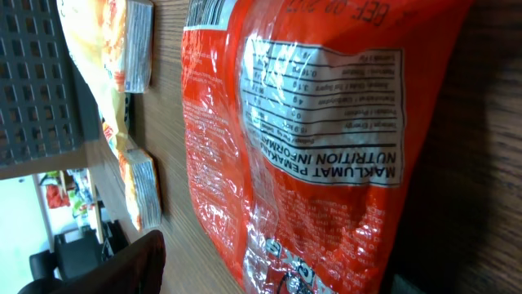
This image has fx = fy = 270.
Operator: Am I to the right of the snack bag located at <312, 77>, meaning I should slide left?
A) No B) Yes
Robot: A) No
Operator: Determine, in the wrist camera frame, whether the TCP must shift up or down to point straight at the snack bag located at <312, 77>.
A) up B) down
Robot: A) up
